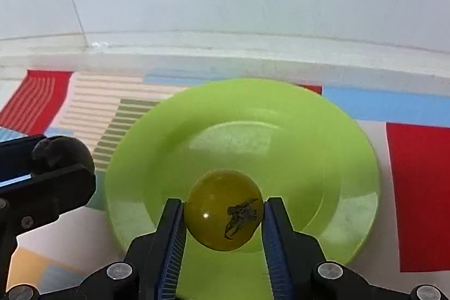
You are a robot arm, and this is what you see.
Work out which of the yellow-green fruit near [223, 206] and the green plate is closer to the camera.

yellow-green fruit

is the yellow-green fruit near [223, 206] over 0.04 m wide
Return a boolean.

false

